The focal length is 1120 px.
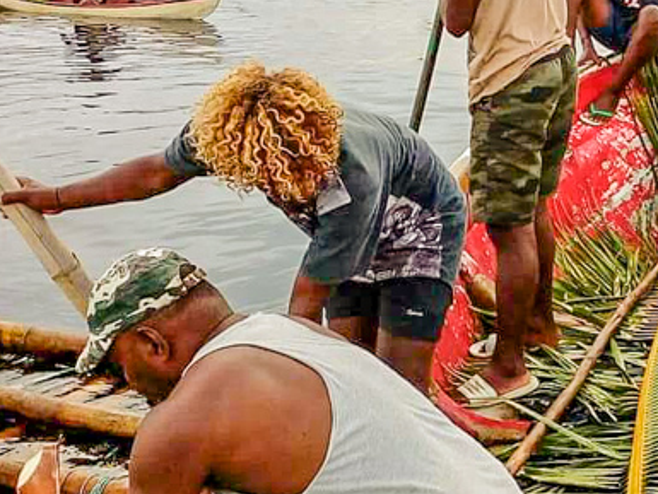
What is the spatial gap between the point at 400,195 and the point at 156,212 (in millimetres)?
8589

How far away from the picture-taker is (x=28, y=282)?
995 centimetres

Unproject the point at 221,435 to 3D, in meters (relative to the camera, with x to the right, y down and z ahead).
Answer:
(-0.19, 0.34, 2.02)

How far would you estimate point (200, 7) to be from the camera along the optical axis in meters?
25.8

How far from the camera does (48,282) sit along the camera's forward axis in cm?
1003

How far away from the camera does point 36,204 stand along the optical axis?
4.21 metres

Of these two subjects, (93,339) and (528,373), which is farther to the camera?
(528,373)

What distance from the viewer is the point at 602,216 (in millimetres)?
6612

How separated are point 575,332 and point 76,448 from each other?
251 cm

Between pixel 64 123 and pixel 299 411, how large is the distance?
1458 cm

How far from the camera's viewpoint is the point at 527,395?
13.9 feet

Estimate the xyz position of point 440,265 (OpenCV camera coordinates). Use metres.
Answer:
(0.36, 0.06, 3.65)

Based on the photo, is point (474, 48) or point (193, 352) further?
point (474, 48)

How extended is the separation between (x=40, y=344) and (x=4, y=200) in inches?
88.0

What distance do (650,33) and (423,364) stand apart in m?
3.95

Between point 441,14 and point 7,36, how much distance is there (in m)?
22.0

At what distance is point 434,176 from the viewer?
11.6ft

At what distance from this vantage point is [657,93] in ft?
22.6

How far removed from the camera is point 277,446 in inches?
80.9

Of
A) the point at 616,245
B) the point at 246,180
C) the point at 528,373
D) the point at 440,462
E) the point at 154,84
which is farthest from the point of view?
the point at 154,84

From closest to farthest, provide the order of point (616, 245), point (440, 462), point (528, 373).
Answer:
point (440, 462), point (528, 373), point (616, 245)

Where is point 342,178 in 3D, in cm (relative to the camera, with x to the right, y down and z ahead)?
(4, -19, 307)
